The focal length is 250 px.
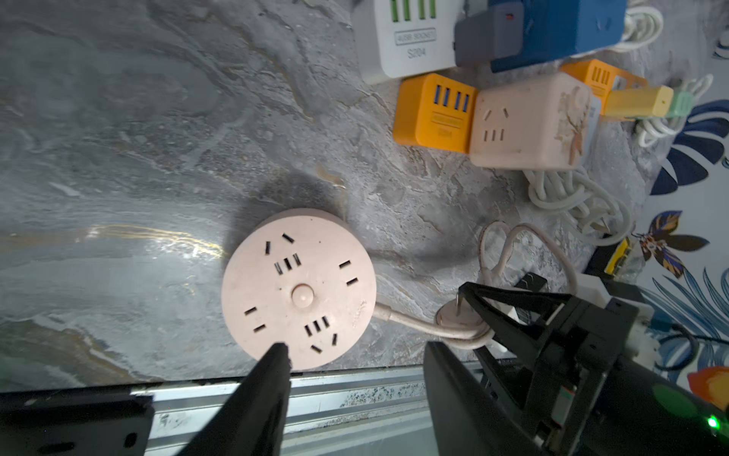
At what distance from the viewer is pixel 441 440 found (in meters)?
0.08

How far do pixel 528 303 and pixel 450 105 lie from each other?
156mm

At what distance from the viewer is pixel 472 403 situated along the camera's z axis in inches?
2.51

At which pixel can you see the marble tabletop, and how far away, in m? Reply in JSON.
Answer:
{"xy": [119, 157], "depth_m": 0.141}

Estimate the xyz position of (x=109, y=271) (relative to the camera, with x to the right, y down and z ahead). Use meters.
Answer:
(-0.150, 0.031, 0.152)

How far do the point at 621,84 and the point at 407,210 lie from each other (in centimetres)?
31.8

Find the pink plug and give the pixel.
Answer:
(460, 317)

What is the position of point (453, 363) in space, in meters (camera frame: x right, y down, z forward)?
(0.030, 0.044, 0.082)

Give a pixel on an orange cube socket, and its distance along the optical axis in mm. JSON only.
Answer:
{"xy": [434, 110], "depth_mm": 191}

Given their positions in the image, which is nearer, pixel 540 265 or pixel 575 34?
pixel 575 34

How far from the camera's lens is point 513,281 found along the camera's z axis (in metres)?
0.36

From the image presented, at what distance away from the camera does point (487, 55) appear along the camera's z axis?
6.62 inches

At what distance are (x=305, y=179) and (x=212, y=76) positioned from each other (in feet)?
0.26

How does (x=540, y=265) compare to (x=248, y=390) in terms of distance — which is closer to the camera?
(x=248, y=390)

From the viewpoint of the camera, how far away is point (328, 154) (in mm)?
194

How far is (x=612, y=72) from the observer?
0.29m

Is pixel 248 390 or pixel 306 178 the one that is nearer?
pixel 248 390

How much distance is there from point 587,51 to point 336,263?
0.669 feet

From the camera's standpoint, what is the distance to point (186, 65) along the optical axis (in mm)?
144

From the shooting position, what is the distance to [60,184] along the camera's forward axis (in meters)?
0.13
